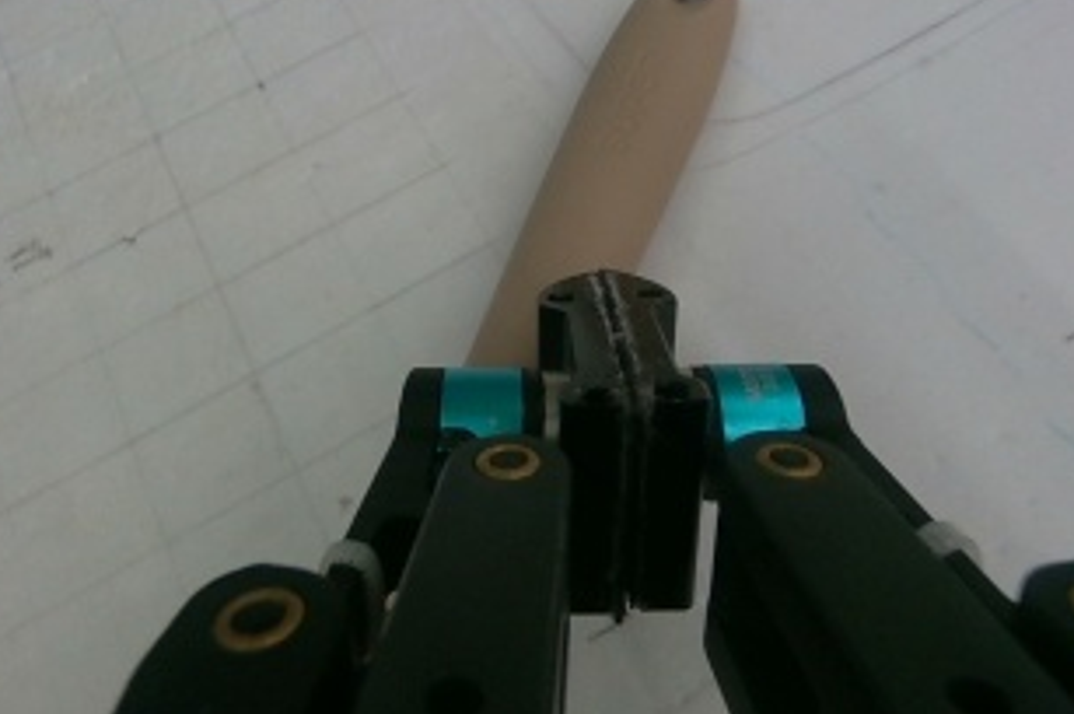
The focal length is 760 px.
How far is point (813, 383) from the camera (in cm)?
8.0
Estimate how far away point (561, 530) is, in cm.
6.0
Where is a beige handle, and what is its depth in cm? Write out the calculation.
Position in the image: (627, 145)
Opposite edges: (562, 145), (671, 193)
Apparent size = √((671 − 562)² + (193 − 145)²) = 119 px
Actual size ≈ 2.1 cm
Depth = focal length × actual size ÷ apparent size = 760 × 2.1 ÷ 119 = 13.4 cm
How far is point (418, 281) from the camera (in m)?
0.135
